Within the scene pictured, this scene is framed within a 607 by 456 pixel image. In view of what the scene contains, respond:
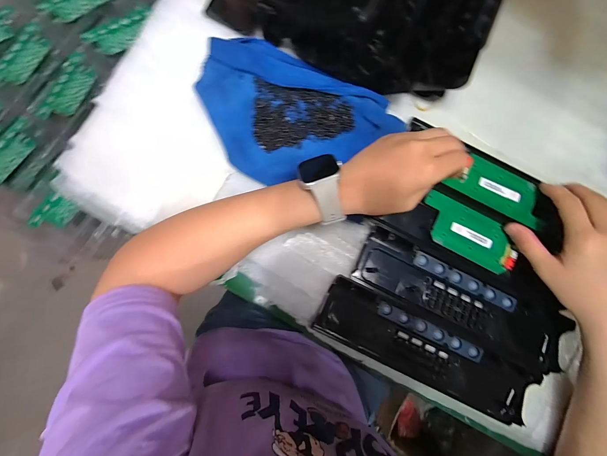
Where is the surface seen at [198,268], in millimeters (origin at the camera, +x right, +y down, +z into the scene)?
(-98, 38, 265)

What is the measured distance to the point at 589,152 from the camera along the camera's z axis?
0.349m

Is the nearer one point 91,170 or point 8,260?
point 91,170

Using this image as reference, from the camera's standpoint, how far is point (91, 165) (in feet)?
1.061

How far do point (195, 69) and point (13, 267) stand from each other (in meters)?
1.373

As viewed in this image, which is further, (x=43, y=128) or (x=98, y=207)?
(x=43, y=128)

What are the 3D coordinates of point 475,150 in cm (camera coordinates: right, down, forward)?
(20.9, -9.4, 34.4)

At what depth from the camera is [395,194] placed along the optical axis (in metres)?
0.262

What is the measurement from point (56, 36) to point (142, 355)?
67.1cm

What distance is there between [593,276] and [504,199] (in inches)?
4.32

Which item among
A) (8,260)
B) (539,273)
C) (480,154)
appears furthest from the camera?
(8,260)

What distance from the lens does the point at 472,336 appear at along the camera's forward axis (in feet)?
1.045

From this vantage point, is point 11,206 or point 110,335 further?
point 11,206

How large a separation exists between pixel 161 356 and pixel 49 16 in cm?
68.7

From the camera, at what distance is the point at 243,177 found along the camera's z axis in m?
0.328

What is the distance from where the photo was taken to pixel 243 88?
33.3cm

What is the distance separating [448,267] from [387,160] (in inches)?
6.25

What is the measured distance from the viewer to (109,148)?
1.066 ft

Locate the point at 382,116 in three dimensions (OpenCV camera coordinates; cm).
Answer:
(9.3, -13.2, 33.4)

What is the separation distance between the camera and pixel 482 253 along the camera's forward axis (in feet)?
1.065

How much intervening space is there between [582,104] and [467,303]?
290 millimetres

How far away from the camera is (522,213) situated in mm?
332

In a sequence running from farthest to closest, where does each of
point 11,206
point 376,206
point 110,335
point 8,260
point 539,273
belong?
point 8,260, point 11,206, point 539,273, point 376,206, point 110,335
